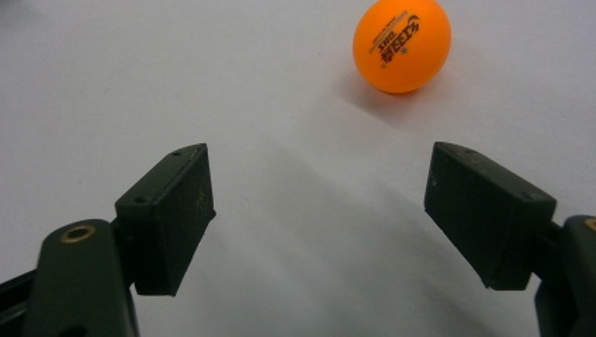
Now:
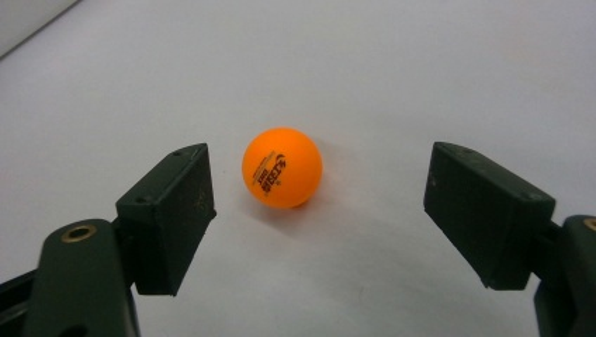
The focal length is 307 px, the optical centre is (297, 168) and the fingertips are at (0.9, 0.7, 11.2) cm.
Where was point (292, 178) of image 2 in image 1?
[417, 50]
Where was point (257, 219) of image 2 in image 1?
[356, 105]
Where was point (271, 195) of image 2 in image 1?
[389, 68]
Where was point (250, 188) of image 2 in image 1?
[360, 63]
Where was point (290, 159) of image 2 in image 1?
[423, 24]
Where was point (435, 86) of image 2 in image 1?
out of view
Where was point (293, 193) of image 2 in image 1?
[415, 68]
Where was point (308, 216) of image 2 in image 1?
[415, 109]
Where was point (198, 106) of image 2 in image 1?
out of view
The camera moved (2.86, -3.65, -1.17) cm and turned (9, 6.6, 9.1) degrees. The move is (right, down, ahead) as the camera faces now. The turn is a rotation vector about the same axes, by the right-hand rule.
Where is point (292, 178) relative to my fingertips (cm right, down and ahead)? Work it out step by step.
Match in image 1: (417, 50)
Lens distortion: small
Without the rotation = (417, 50) rotated by (-9, -6.6, -9.1) degrees = (359, 92)
Parallax in y = 92 - 178 = -86 px
Pixels from centre = 92 - 168 = -76 px
Depth = (focal length * move down - pixels from centre * move ahead) / parallax = (307 * (-3.65) - (-76) * (-1.17)) / (-86) = (-1120.55 - 88.92) / (-86) = -1209.47 / (-86) = 14.1 cm
Right of the camera = (x - centre x) * depth / focal length = (292 - 297) * 14.1 / 307 = -0.2 cm
Down from the camera = (y - centre y) * depth / focal length = (178 - 168) * 14.1 / 307 = 0.5 cm
Offset = (right, down, depth) - fingertips = (-0.2, 0.5, 14.1) - (0.9, 0.7, 11.2) = (-1.1, -0.2, 2.9) cm
Is that point where the fingertips would close? no
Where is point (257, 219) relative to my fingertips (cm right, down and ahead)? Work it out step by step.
Match in image 1: (356, 105)
Lens distortion: small
Without the rotation = (356, 105) rotated by (-9, -6.6, -9.1) degrees = (313, 149)
Parallax in y = 149 - 219 = -70 px
Pixels from centre = 149 - 168 = -19 px
Depth = (focal length * move down - pixels from centre * move ahead) / parallax = (307 * (-3.65) - (-19) * (-1.17)) / (-70) = (-1120.55 - 22.23) / (-70) = -1142.78 / (-70) = 16.3 cm
Right of the camera = (x - centre x) * depth / focal length = (257 - 297) * 16.3 / 307 = -2.1 cm
Down from the camera = (y - centre y) * depth / focal length = (219 - 168) * 16.3 / 307 = 2.7 cm
Offset = (right, down, depth) - fingertips = (-2.1, 2.7, 16.3) - (0.9, 0.7, 11.2) = (-3.0, 2.0, 5.1) cm
Is that point where the fingertips would close? no
